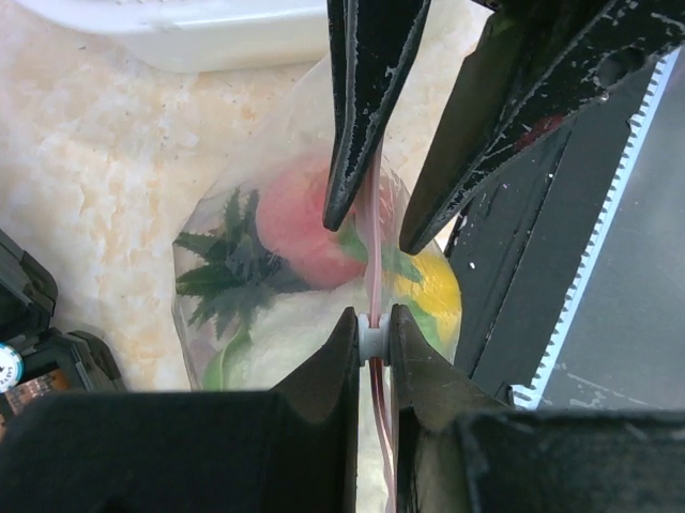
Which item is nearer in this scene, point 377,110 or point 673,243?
point 377,110

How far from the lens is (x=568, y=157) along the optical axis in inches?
16.01

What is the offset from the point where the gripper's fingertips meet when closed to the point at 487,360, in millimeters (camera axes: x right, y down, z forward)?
(118, 74, 256)

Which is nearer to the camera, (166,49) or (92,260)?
(166,49)

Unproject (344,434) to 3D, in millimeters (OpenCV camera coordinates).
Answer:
(0, 29, 76)

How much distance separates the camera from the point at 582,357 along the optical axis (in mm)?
405

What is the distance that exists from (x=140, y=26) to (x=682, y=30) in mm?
270

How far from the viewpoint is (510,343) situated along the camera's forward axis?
405mm

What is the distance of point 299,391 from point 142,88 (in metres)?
0.410

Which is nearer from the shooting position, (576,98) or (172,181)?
(576,98)

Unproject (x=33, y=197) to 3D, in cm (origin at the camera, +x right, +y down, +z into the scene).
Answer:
(-26.4, -5.1, 41.6)

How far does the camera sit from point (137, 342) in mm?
414

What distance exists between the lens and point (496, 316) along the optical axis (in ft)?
1.334

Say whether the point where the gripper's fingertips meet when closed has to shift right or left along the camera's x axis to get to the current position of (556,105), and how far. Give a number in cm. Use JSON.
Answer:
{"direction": "right", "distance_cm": 3.4}

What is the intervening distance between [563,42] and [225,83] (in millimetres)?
375

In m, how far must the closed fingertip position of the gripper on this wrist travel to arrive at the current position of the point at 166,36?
0.261

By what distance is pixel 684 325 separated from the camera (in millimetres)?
403

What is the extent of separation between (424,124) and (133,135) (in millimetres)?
256

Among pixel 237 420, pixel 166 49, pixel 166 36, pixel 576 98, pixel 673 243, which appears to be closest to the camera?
pixel 237 420

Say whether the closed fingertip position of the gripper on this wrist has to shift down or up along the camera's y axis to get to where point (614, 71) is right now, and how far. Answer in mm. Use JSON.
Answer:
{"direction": "up", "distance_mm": 57}

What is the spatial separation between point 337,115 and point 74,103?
38.9cm

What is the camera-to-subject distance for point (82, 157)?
415 mm

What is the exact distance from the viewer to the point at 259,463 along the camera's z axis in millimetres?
37

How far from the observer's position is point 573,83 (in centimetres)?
9.2

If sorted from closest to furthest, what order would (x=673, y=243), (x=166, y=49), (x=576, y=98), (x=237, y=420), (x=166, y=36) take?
(x=237, y=420)
(x=576, y=98)
(x=166, y=36)
(x=166, y=49)
(x=673, y=243)

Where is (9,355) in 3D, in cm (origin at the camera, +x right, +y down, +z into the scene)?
(-24.3, 7.2, 35.5)

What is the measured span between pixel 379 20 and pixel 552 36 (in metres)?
0.035
